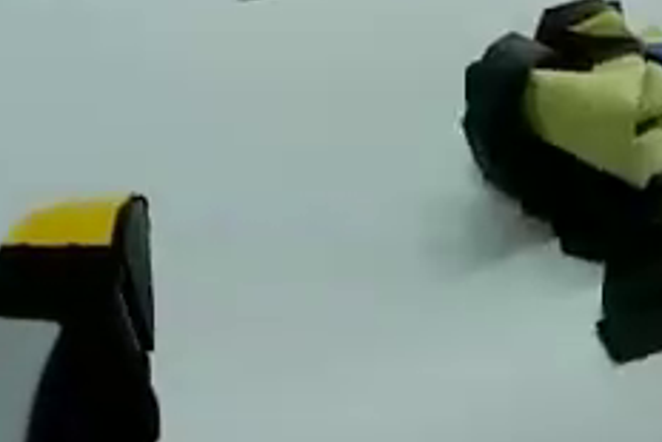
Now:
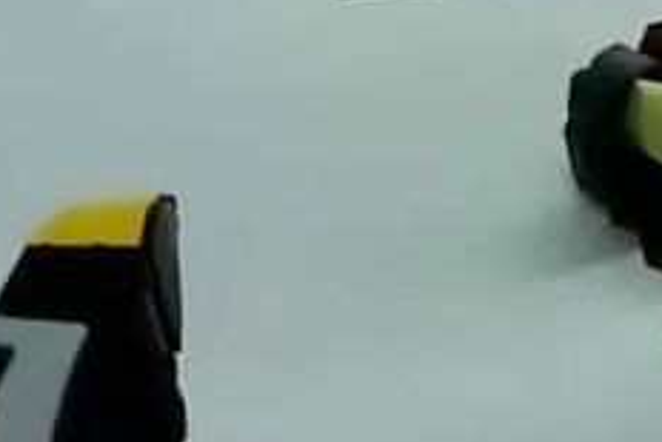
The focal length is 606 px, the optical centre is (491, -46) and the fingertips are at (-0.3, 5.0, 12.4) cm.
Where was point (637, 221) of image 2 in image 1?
[549, 210]
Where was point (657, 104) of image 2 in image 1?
[555, 91]
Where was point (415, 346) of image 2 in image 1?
[344, 347]
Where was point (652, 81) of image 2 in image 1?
[547, 69]
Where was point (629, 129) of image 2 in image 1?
[528, 119]
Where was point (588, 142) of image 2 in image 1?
[489, 134]
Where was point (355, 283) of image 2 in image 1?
[281, 286]
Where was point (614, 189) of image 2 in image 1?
[521, 179]
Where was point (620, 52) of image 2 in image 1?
[514, 41]
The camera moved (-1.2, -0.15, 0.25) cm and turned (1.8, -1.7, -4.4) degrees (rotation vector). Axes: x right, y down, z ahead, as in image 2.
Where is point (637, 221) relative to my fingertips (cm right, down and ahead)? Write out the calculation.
In image 1: (549, 210)
Lens distortion: too large to triangulate
Estimated depth ~ 32.5 cm
Right of the camera ~ 8.6 cm
Down from the camera ~ 15.7 cm
Offset = (right, down, depth) - fingertips = (8.6, 15.7, 32.5) - (-0.3, 5.0, 12.4) = (8.9, 10.7, 20.1) cm
Between the fingers? no
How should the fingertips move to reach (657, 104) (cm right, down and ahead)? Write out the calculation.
In image 1: (555, 91)
Lens distortion: too large to triangulate
Estimated depth ~ 30.7 cm
Right of the camera ~ 8.9 cm
Down from the camera ~ 8.0 cm
Offset = (right, down, depth) - fingertips = (8.9, 8.0, 30.7) - (-0.3, 5.0, 12.4) = (9.2, 3.0, 18.3) cm
Between the fingers? no
